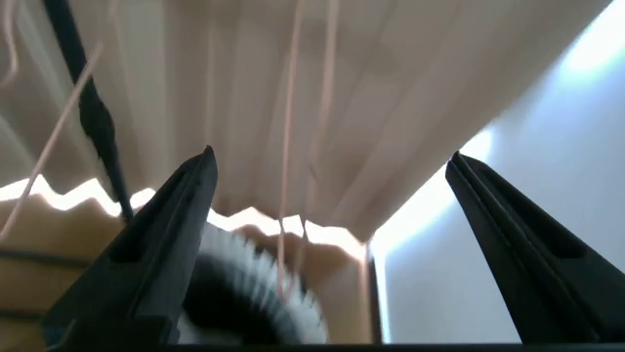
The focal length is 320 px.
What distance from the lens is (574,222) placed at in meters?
0.546

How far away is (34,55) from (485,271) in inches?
41.08

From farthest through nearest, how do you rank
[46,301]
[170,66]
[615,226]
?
[46,301]
[170,66]
[615,226]

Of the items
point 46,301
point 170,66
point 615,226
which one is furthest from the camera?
point 46,301

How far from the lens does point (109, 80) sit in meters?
0.659

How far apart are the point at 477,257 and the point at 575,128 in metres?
0.336

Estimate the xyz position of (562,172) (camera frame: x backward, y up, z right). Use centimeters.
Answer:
(-57.9, 0.8, 46.8)

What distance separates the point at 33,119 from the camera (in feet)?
2.416

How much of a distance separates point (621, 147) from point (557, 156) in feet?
0.308

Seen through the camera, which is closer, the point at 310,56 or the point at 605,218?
the point at 605,218

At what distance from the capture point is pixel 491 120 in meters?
0.732

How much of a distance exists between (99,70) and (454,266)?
91.9 cm

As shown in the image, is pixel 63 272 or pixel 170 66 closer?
pixel 170 66

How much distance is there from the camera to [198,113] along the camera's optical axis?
77.0cm

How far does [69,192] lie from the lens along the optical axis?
3.213ft

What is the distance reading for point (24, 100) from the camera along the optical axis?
68.6 centimetres

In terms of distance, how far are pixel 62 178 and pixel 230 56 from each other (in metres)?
0.706

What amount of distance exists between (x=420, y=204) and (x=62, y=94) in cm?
96.2

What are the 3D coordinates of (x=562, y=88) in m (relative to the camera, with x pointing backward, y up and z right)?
(-0.602, 0.171, 0.489)

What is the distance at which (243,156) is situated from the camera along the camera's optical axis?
93.5cm

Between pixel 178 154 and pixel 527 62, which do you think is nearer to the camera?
pixel 527 62

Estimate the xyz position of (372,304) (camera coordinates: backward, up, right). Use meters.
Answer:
(-1.064, -0.433, 0.209)

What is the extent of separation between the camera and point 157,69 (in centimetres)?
64.9
